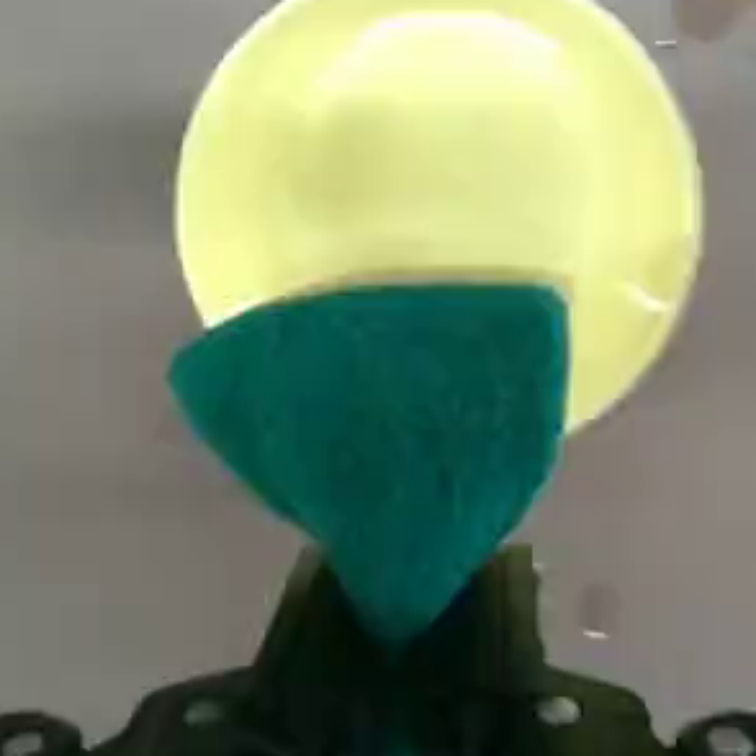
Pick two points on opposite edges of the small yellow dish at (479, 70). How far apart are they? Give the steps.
True span ≈ 11.7 cm
Edge pixels: (202, 98), (698, 241)
Apparent span = sqrt((698 - 202)^2 + (241 - 98)^2) = 516 px
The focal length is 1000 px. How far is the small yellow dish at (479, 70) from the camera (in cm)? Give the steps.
Distance from the camera = focal length * true span / apparent span = 1000 * 11.7 / 516 = 22.7 cm
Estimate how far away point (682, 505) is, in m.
0.30
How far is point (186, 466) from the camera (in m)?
0.29
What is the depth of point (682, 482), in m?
0.29
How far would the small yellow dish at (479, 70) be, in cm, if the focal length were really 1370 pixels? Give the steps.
Distance from the camera = focal length * true span / apparent span = 1370 * 11.7 / 516 = 31.1 cm
